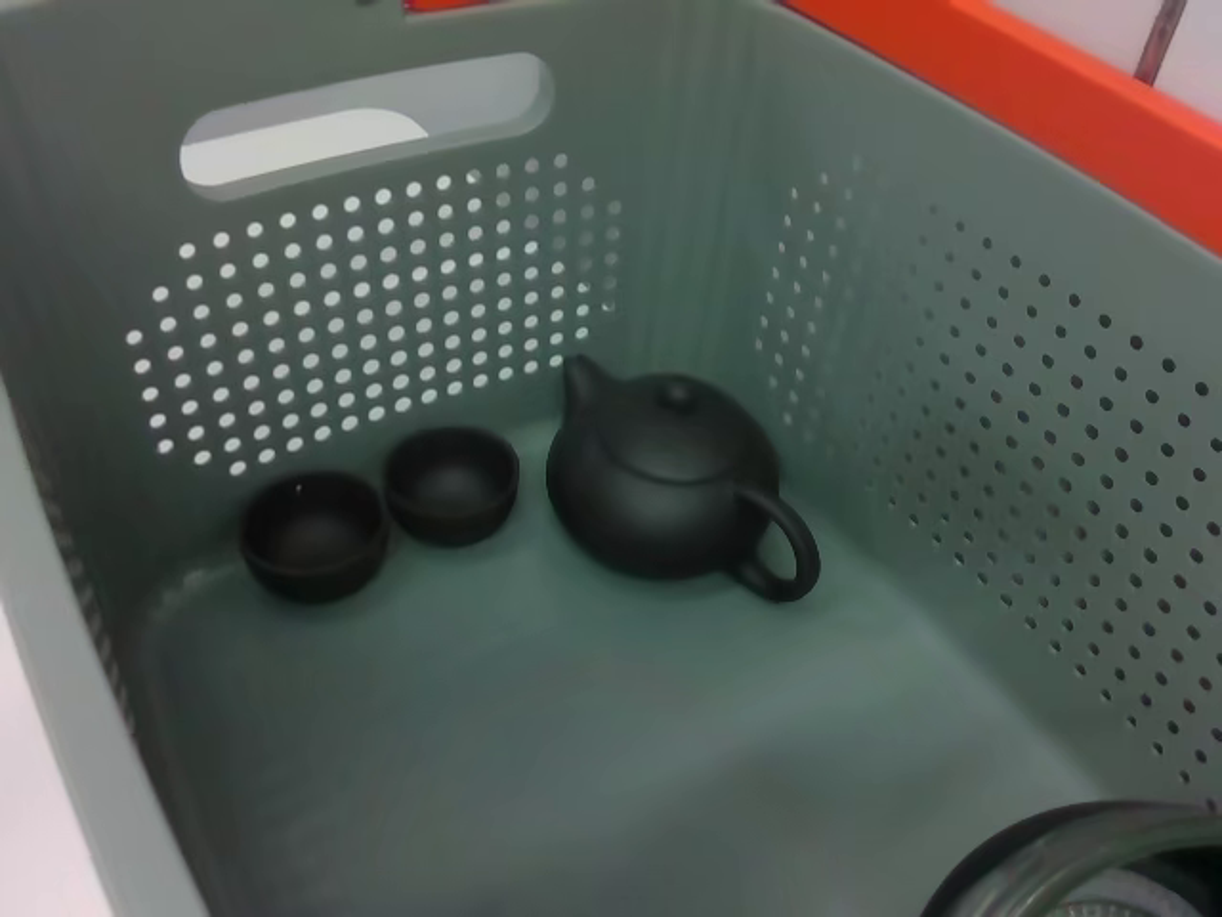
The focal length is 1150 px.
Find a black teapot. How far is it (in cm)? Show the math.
Pixel: (663, 472)
Opposite edges: (551, 454), (778, 497)
Apparent size = sqrt((778 - 551)**2 + (497 - 454)**2) = 231 px
True size ~ 8.1 cm
Distance = focal length * true size / apparent size = 1150 * 8.1 / 231 = 40.3 cm
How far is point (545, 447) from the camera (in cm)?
44.0
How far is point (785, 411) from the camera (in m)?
0.427
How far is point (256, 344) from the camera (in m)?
0.364
